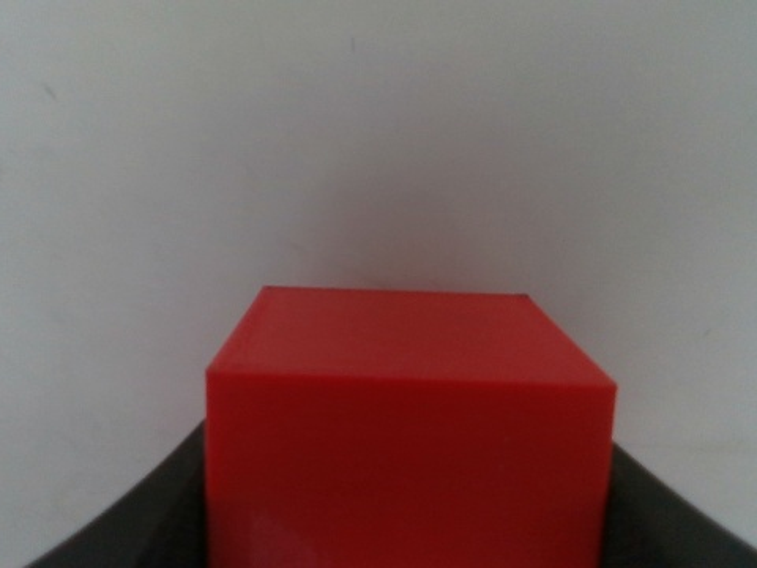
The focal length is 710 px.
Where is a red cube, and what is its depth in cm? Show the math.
Location: (407, 425)
Edges: (205, 427), (612, 427)
Span in the image = 612 - 205 = 407 px
Real span ~ 5.3 cm
Depth = focal length * real span / span in the image = 710 * 5.3 / 407 = 9.2 cm
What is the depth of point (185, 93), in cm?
14.4
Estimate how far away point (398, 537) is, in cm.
9.4
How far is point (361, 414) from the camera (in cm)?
9.1
